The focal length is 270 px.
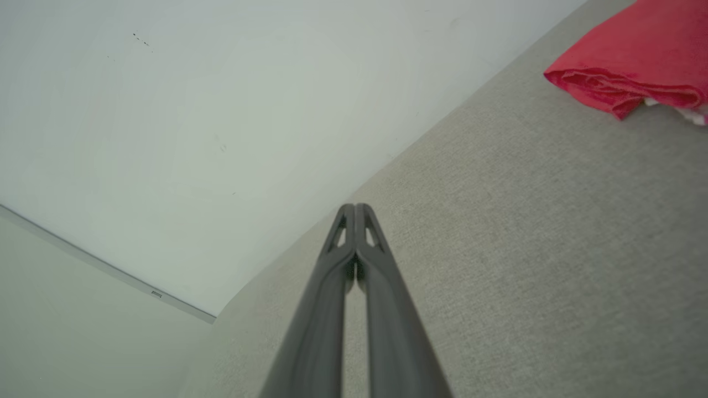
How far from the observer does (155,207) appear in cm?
79.4

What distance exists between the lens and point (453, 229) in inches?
9.73

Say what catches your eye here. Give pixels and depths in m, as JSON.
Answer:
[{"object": "red garment", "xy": [636, 67], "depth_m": 0.168}]

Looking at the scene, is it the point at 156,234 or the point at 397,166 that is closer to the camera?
the point at 397,166

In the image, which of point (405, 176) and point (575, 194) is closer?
point (575, 194)

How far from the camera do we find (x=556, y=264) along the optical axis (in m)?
0.169

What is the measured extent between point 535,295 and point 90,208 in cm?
113.3

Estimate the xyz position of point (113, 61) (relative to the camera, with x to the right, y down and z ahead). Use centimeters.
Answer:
(-53.1, -29.8, 58.0)

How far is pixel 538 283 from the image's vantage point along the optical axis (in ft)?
0.557

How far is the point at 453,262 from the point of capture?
22.5 centimetres

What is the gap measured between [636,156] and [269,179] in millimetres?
676

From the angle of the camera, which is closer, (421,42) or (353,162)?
(421,42)

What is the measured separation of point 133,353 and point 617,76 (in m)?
1.285

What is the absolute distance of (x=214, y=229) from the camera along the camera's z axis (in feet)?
2.704

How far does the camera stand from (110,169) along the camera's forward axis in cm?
73.5

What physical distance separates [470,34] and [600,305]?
52.0 cm

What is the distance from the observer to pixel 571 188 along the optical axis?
0.626 ft

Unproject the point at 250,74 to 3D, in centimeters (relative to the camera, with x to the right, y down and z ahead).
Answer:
(-21.5, -25.6, 57.3)
